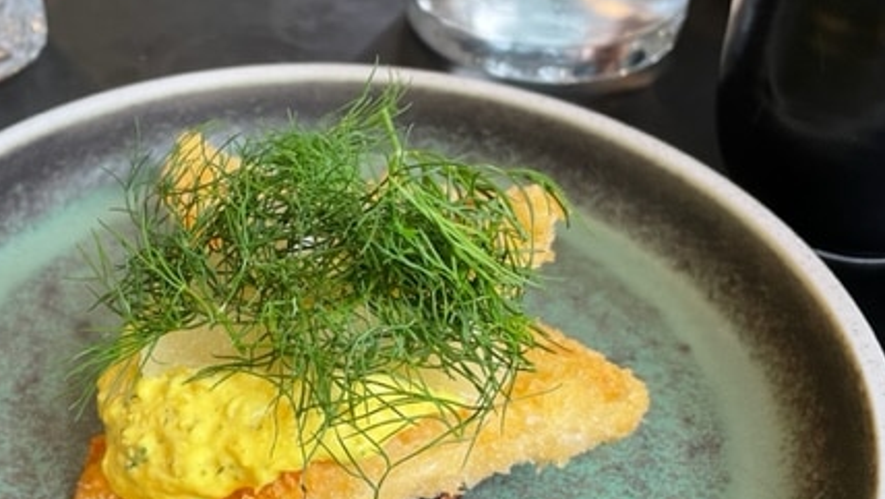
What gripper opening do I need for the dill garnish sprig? 10.0 cm
